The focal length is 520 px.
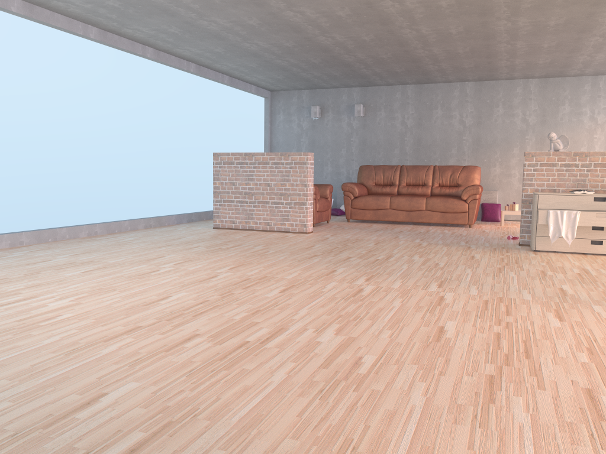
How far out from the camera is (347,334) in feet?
8.27

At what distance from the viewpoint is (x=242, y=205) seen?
7.15m

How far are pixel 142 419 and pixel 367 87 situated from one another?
30.2 ft

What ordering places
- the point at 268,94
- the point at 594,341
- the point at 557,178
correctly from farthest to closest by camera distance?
the point at 268,94, the point at 557,178, the point at 594,341

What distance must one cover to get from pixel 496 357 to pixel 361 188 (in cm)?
665

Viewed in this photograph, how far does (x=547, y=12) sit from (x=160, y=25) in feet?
13.9

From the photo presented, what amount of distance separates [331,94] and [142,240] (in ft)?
18.7

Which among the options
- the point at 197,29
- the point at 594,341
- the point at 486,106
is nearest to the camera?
the point at 594,341

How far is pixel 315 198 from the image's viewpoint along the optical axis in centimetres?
769

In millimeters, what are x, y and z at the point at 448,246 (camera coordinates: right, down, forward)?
(1618, 213, 5822)

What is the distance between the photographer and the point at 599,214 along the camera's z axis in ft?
16.5

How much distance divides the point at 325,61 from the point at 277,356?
21.1ft

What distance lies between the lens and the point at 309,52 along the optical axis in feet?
24.1

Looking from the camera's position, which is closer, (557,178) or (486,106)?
(557,178)

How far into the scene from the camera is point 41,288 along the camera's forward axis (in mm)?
3428

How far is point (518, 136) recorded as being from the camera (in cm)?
918

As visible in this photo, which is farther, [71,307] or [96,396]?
[71,307]

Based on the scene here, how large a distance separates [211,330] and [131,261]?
7.30 feet

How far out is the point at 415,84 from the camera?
974cm

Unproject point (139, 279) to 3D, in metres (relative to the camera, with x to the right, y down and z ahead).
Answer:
(-1.17, 0.38, 3.76)

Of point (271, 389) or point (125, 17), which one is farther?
point (125, 17)

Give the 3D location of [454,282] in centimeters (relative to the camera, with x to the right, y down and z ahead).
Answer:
(110, 41, 380)

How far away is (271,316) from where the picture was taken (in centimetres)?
283
